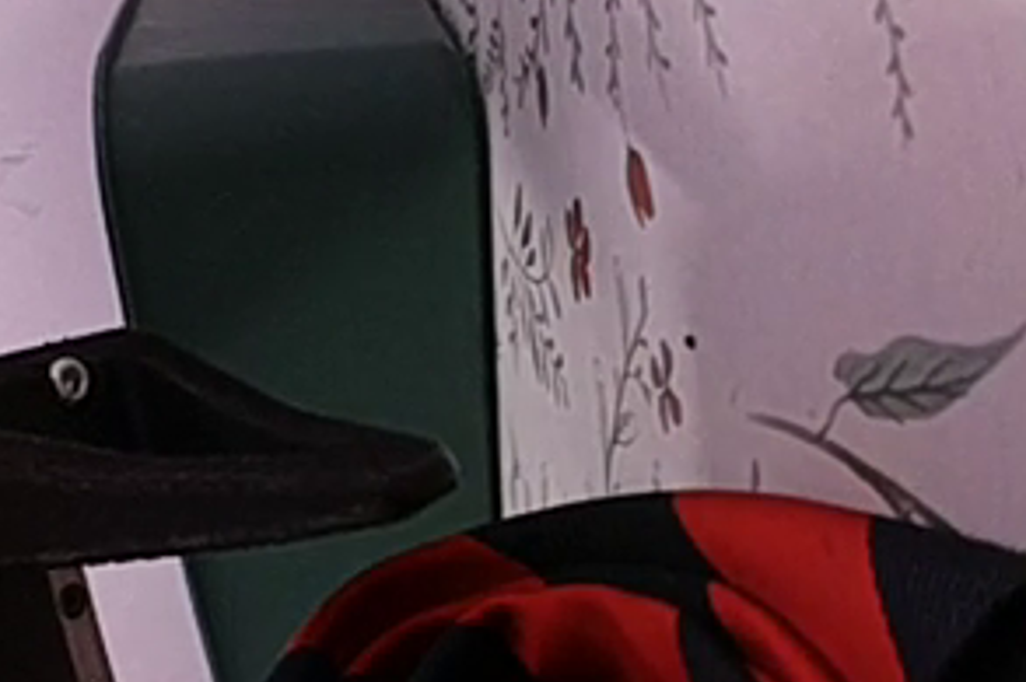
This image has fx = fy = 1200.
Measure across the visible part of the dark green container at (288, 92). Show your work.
Physical span ≈ 8.1 cm
Edge pixels: (128, 315), (488, 289)
Span in the image = √((488 − 128)² + (315 − 289)²) = 361 px
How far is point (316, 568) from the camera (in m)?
0.306
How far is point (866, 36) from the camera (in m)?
0.086
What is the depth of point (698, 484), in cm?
14.5
